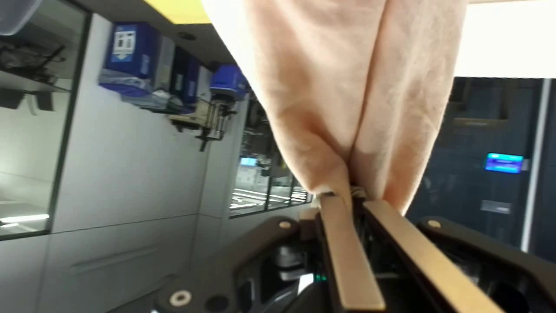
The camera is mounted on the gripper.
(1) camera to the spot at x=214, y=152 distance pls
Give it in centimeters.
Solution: Around 594.6 centimeters.
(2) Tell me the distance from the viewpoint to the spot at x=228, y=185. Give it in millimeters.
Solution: That's 5921 millimeters.
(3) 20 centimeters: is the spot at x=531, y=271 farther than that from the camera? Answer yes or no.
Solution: no
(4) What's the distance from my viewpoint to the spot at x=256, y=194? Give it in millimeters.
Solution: That's 6046 millimeters.
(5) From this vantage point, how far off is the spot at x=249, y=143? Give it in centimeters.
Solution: 595.4 centimeters from the camera.
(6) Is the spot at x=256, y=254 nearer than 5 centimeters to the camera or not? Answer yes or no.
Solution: no
